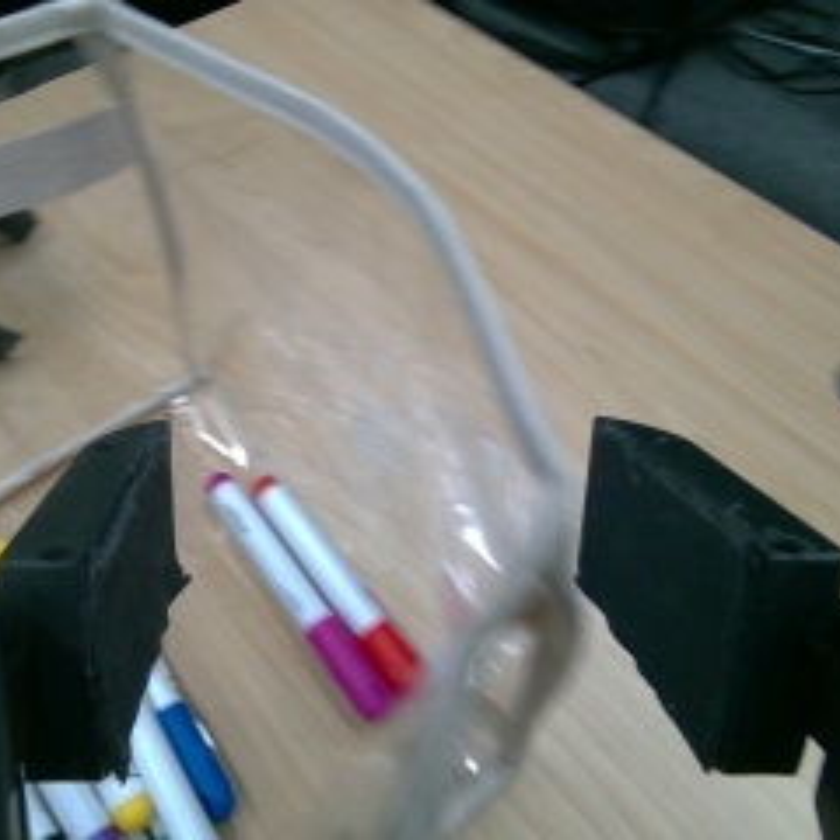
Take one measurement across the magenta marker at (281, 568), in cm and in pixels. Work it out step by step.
True span ≈ 13.3 cm
Edges: (216, 473), (383, 715)
Span in the image = √((383 − 216)² + (715 − 473)²) = 294 px
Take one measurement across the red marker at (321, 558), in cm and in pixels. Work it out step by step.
True span ≈ 11.7 cm
Edges: (261, 476), (415, 685)
Span in the image = √((415 − 261)² + (685 − 476)²) = 260 px
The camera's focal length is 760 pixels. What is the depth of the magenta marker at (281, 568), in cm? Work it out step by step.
Distance from the camera = focal length × true span / span in the image = 760 × 13.3 / 294 = 34.4 cm
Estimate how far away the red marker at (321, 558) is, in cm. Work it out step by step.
Distance from the camera = focal length × true span / span in the image = 760 × 11.7 / 260 = 34.2 cm
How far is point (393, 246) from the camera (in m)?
0.47
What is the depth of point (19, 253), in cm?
47.2
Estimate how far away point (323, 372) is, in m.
0.41
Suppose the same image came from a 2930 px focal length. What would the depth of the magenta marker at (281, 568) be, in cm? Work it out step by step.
Distance from the camera = focal length × true span / span in the image = 2930 × 13.3 / 294 = 132.5 cm
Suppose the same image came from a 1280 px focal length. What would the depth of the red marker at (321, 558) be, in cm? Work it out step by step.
Distance from the camera = focal length × true span / span in the image = 1280 × 11.7 / 260 = 57.6 cm
